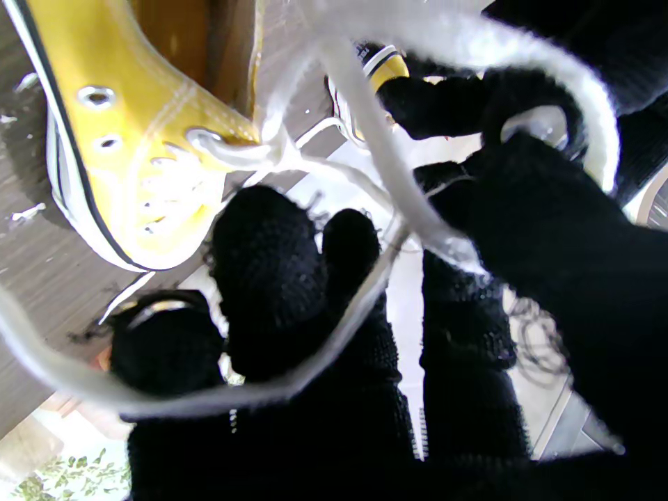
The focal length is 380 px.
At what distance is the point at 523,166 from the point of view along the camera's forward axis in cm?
6.8

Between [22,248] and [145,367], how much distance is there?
0.542 feet

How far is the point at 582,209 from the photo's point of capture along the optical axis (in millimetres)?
62

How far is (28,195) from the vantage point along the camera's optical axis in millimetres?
166

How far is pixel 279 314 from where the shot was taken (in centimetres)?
8.2

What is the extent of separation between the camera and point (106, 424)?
419 millimetres

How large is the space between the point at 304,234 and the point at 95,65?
6.3 cm

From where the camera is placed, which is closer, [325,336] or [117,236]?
[325,336]

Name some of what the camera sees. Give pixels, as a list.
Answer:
- white lace (395,181)

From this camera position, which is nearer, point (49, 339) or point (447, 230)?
point (447, 230)

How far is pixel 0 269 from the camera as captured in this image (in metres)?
0.19

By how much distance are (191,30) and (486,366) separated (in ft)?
0.45

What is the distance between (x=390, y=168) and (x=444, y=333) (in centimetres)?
5.2

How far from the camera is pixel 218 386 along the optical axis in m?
0.08

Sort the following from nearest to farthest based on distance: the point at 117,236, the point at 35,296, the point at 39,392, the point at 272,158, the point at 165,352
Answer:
1. the point at 165,352
2. the point at 272,158
3. the point at 117,236
4. the point at 35,296
5. the point at 39,392

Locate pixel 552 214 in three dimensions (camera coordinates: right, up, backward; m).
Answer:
(0.037, 0.006, -0.063)

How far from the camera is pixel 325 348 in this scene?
9.1cm

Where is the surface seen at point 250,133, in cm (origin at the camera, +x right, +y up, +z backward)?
(-2.3, 3.2, -10.4)
